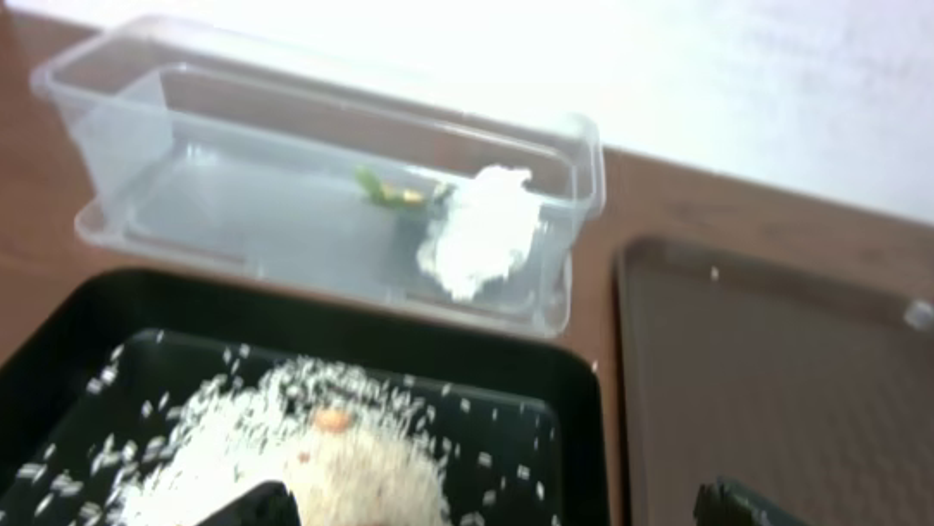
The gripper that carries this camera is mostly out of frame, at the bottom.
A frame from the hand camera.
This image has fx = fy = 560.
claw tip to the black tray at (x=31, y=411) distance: 262mm
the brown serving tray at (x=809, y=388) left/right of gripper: right
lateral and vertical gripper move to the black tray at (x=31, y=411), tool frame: 210mm left, then 80mm down
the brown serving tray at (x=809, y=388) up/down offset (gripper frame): 148mm down
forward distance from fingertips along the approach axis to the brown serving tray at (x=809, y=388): 256mm
